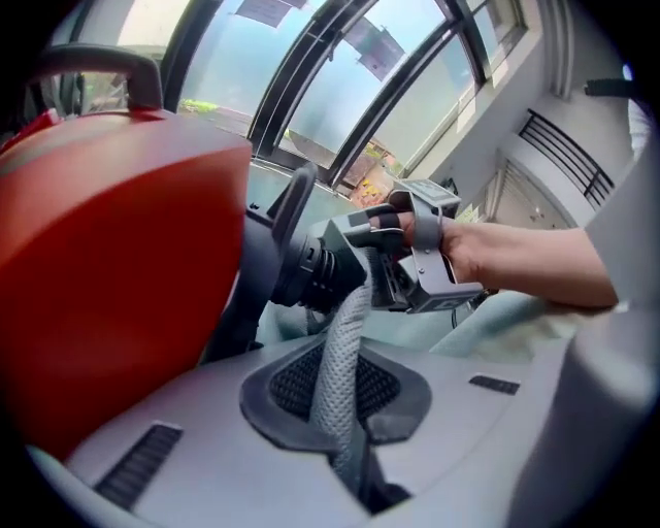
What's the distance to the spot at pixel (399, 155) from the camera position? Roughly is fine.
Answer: 160 cm.
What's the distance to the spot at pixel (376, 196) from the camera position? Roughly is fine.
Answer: 144 cm.
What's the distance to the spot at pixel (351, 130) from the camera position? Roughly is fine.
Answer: 118 cm.
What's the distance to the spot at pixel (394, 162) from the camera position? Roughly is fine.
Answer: 167 cm.
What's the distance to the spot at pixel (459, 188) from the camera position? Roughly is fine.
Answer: 202 cm.
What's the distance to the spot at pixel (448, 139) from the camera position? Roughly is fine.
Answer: 135 cm.
